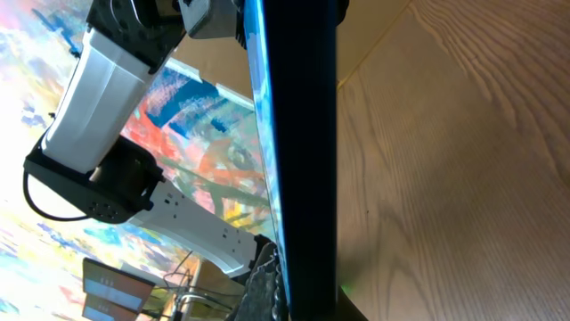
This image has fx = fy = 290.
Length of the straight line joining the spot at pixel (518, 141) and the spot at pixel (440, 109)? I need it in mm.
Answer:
147 mm
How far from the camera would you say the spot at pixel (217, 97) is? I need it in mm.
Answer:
945 mm
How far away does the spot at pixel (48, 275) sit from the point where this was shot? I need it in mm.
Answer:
1855 mm
